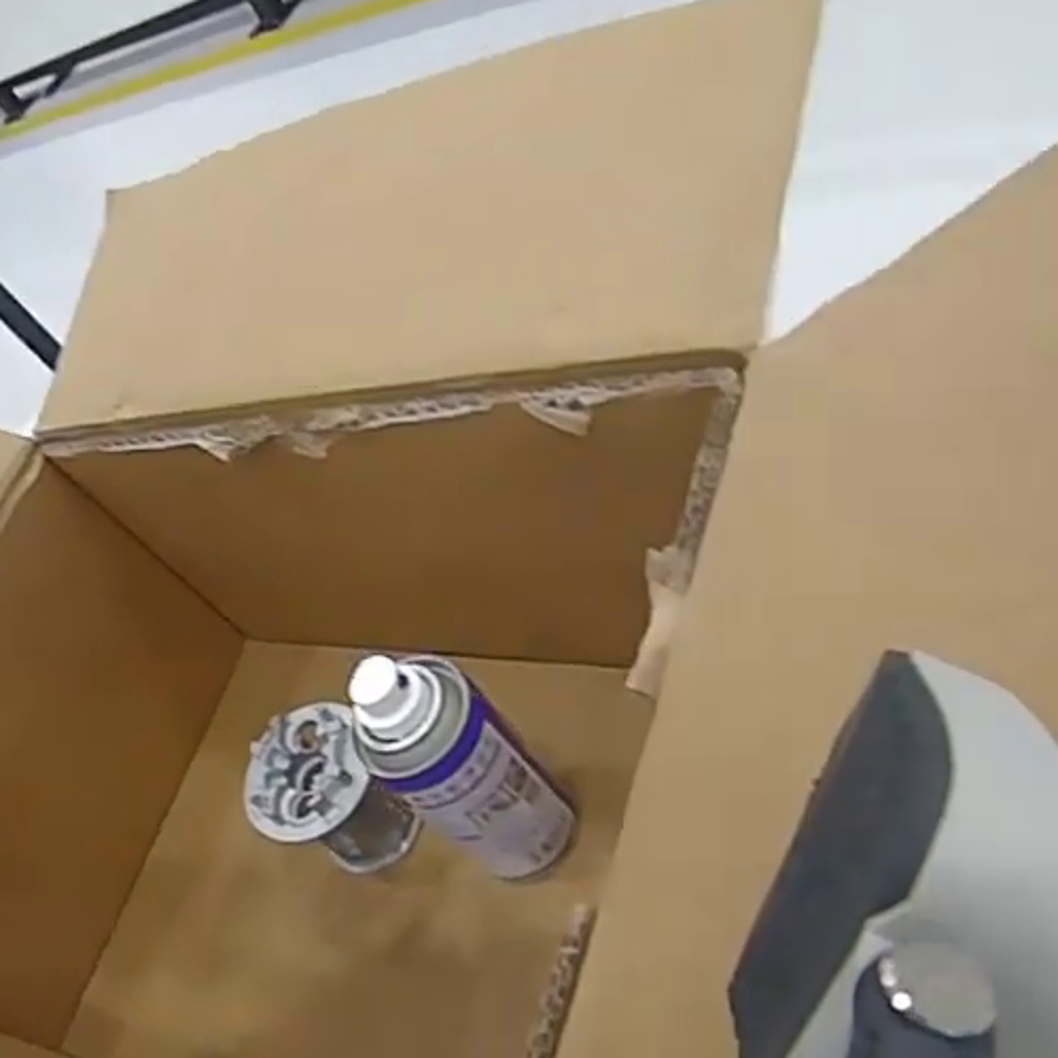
Question: Do you know how wide the can at 433,738 is?
1) 4.0cm 2) 2.1cm
Answer: 1) 4.0cm

Question: Judging from the image, how far is the can at 433,738 from the brown cardboard box at 425,365?
1) 7.7cm 2) 22.8cm 3) 15.9cm 4) 11.1cm
Answer: 4) 11.1cm

Question: Find the depth of the brown cardboard box at 425,365.
1) 59.7cm 2) 30.4cm 3) 117.2cm
Answer: 2) 30.4cm

Question: What's the distance to the can at 433,738 from the camera position?
1) 30.8cm 2) 60.4cm 3) 15.7cm 4) 118.3cm
Answer: 1) 30.8cm

